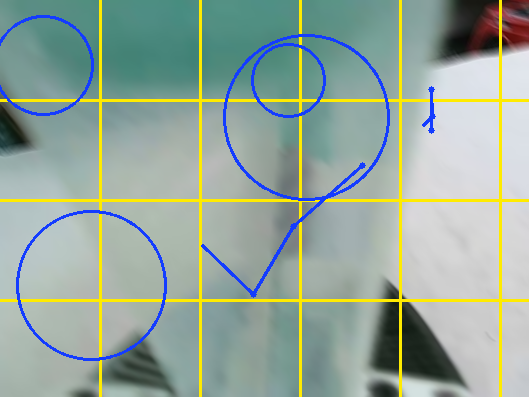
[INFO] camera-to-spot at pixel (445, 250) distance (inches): 9
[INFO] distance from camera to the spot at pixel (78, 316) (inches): 9
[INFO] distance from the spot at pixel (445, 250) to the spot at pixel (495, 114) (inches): 7
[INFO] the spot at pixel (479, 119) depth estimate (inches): 13
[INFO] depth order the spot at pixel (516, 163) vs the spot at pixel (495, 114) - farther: spot at pixel (495, 114)
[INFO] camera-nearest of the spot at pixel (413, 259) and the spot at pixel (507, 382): spot at pixel (507, 382)
